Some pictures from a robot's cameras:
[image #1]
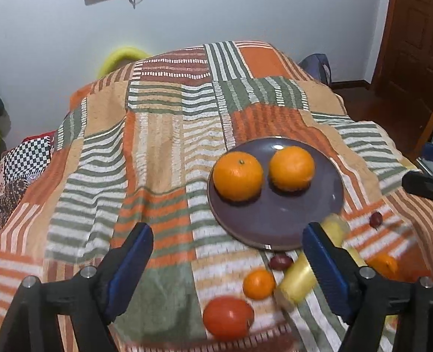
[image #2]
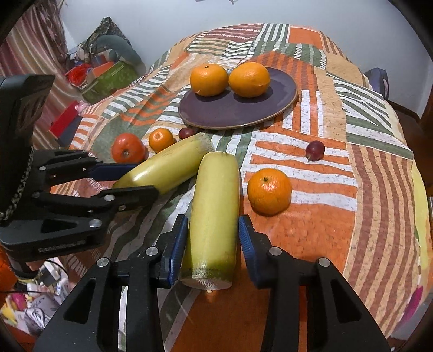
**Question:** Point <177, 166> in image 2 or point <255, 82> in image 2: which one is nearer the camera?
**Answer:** point <177, 166> in image 2

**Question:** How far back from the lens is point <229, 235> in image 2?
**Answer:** about 4.1 inches

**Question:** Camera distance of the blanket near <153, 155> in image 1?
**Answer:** about 14.4 inches

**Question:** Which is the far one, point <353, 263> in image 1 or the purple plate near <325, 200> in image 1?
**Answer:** the purple plate near <325, 200> in image 1

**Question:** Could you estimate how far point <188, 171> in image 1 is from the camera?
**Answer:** about 13.8 inches

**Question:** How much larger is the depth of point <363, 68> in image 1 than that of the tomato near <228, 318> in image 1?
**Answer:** about 60.4 inches

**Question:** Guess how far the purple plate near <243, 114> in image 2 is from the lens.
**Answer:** about 8.6 inches

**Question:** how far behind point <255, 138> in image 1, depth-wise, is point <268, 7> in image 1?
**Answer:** about 27.8 inches

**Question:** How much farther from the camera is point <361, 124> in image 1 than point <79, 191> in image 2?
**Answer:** 8.4 inches

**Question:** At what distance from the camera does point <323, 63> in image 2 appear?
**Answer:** about 10.7 inches

